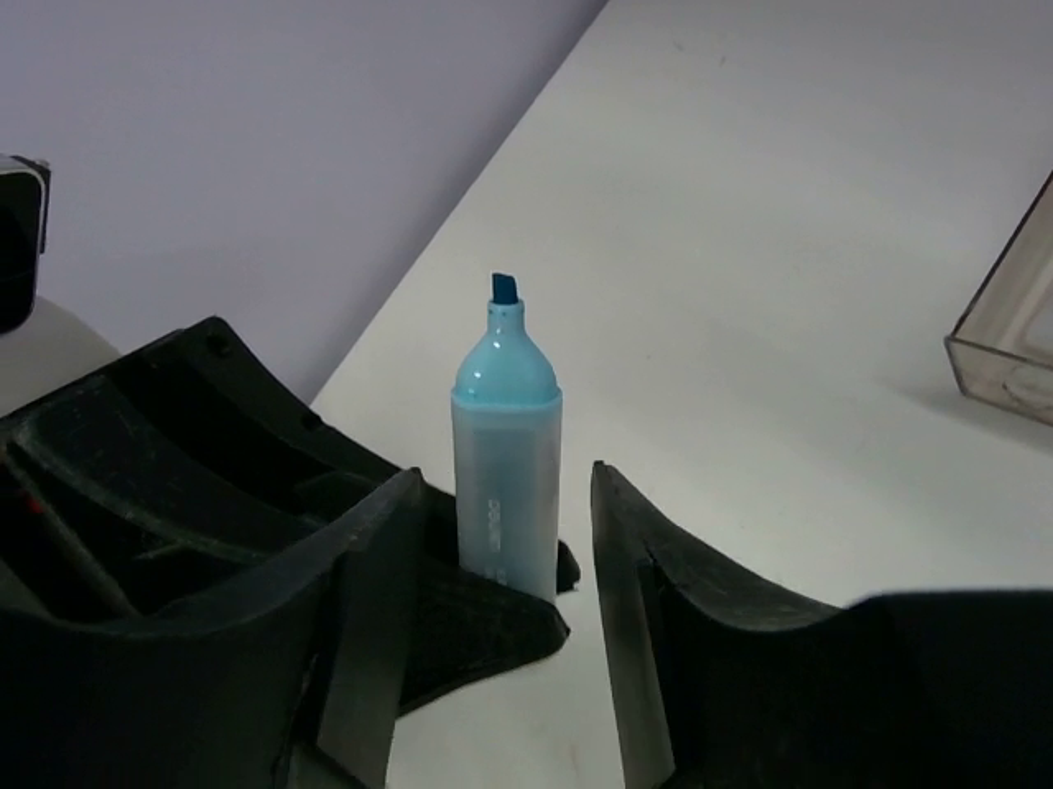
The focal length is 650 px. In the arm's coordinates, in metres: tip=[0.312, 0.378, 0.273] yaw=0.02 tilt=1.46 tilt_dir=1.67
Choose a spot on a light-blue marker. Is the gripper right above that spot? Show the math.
Light-blue marker: pixel (505, 401)
Spot straight below the gripper: (506, 483)
Error right in the image ≈ 0.013 m
Error up in the image ≈ 0.009 m
Image right, in the arm's axes = (cos(yaw), sin(yaw)) = (cos(0.02), sin(0.02)) = (1.000, 0.020)
Image up, in the arm's axes = (-sin(yaw), cos(yaw)) = (-0.020, 1.000)
Move = error right · image right + error up · image up = 0.013 · (1.000, 0.020) + 0.009 · (-0.020, 1.000) = (0.013, 0.009) m
New position = tip + move = (0.312, 0.378) + (0.013, 0.009) = (0.325, 0.387) m
Length of the move = √(0.013² + 0.009²) = 0.016 m
Lined up (within 0.02 m)? 0.016 < 0.02, so yes
